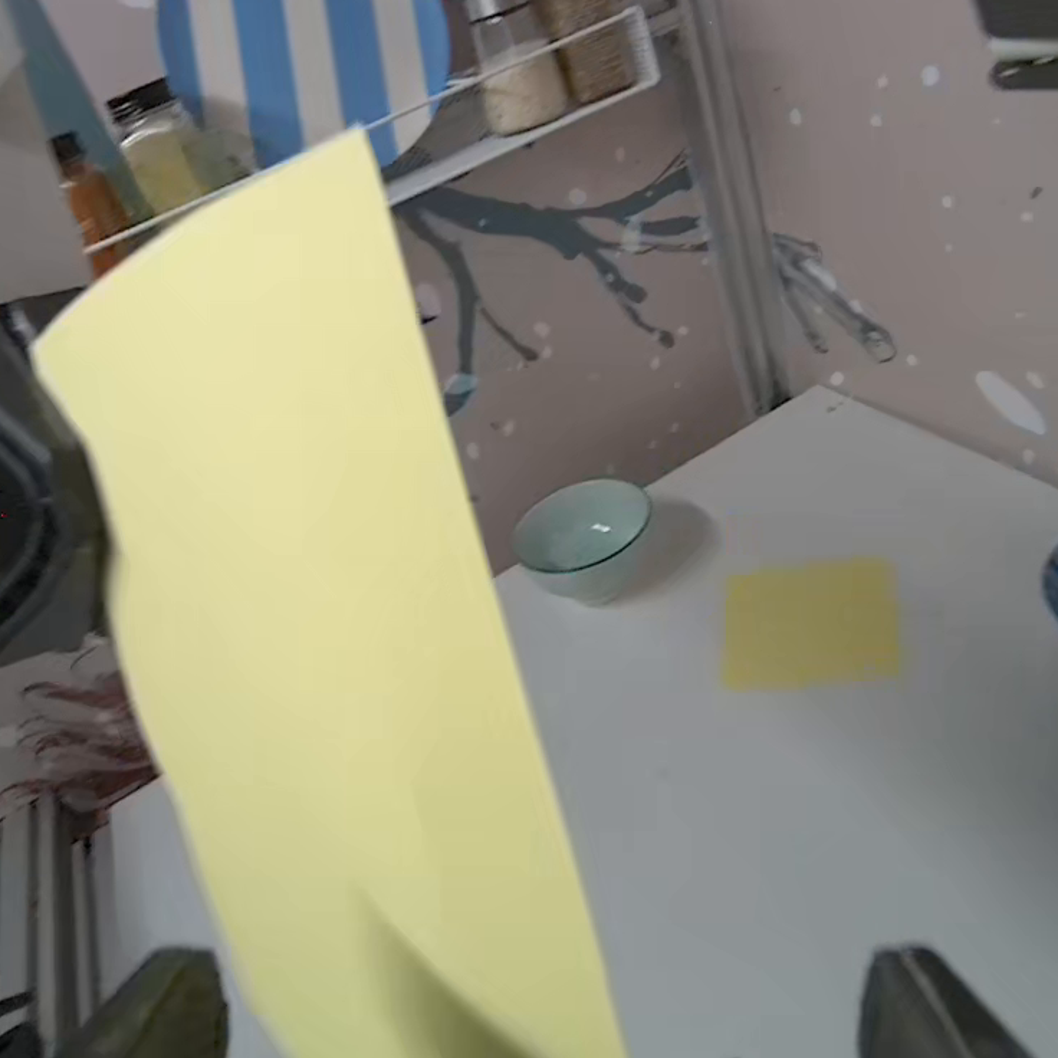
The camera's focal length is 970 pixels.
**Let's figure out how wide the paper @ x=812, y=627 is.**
I'd estimate 11.7 centimeters.

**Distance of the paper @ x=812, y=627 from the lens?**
Roughly 67.0 centimeters.

